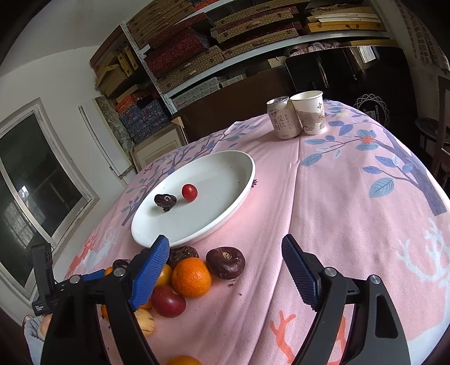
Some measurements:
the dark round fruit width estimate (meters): 0.040
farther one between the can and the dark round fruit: can
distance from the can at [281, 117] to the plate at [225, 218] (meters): 0.253
